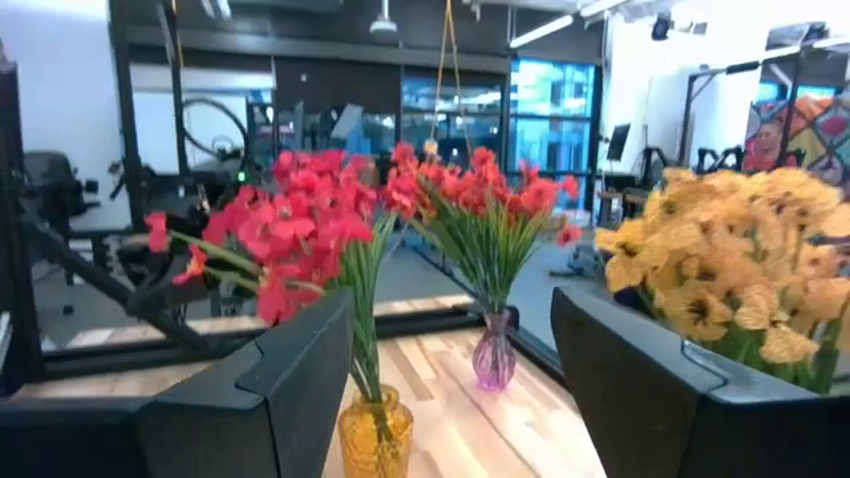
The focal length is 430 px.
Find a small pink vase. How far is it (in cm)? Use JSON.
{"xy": [494, 359], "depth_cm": 59.5}
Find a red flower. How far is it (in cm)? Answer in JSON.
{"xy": [157, 230], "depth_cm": 45.1}
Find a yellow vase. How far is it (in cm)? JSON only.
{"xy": [376, 425], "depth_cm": 40.1}
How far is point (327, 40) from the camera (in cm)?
407.1
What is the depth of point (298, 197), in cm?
33.7
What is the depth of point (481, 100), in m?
4.574
